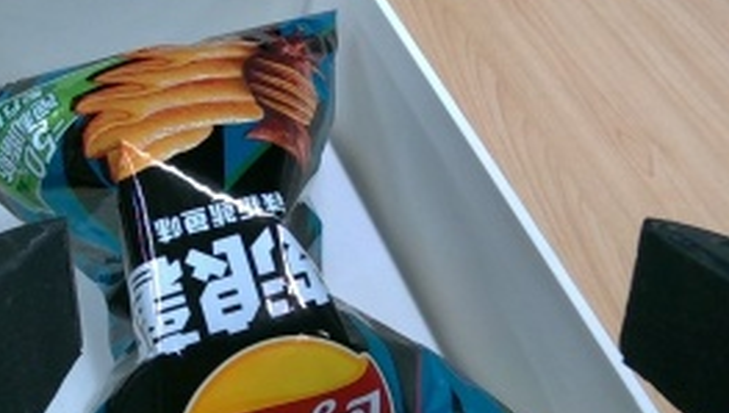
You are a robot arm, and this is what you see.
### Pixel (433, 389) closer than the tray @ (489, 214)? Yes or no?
yes

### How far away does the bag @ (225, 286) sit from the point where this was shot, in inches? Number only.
5.6

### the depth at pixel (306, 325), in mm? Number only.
148

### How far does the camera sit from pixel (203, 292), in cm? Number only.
14.2

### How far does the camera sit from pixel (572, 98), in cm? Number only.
36.7

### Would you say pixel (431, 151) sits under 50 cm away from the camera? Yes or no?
yes

